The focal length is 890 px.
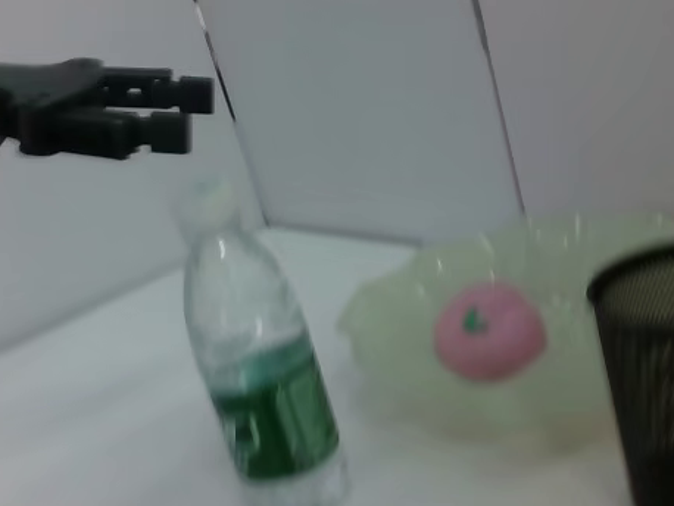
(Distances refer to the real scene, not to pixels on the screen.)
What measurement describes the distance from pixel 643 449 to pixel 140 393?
421 millimetres

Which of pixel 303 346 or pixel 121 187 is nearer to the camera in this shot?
pixel 303 346

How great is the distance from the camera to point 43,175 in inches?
34.79

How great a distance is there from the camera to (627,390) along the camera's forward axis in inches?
14.28

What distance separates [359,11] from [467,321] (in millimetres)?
330

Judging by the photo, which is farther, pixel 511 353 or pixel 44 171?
pixel 44 171

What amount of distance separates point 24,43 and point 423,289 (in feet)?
1.60

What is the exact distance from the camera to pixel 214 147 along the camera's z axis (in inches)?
38.78

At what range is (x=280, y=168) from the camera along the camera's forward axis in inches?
37.64

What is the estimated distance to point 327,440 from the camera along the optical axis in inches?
18.23

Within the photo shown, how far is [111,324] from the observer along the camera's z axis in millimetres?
865

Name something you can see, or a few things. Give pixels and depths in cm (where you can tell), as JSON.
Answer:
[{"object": "pale green fruit plate", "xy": [396, 319], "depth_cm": 58.3}, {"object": "pink peach", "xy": [489, 328], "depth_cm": 52.3}, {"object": "clear bottle", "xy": [264, 371]}]

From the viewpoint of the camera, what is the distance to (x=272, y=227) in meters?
1.02

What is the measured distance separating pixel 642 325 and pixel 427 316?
0.26 metres

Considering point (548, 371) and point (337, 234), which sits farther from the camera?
point (337, 234)

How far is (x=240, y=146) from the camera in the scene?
1.00 meters

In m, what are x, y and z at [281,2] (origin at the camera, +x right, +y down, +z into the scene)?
(-0.051, -0.233, 0.827)

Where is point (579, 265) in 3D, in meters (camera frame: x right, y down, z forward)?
(0.160, 0.008, 0.600)
